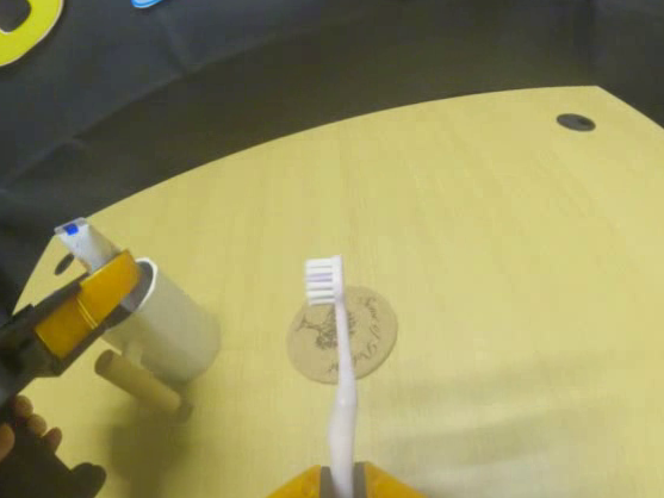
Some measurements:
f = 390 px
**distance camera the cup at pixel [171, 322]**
28.1 cm.

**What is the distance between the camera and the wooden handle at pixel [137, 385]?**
23.6 cm.

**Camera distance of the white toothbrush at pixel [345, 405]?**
14.3 cm.

